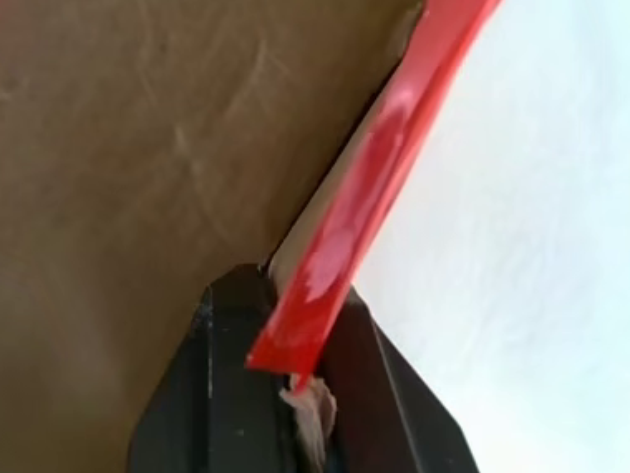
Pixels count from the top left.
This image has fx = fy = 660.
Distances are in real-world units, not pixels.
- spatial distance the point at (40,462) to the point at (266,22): 0.072 meters.
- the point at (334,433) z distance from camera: 0.061 meters.
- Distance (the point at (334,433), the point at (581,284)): 0.144 meters.
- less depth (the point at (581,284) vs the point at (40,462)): The point at (40,462).
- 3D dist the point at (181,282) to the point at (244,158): 0.021 meters.
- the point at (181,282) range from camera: 0.098 meters.
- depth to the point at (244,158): 0.097 meters.
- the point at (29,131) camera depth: 0.089 meters.
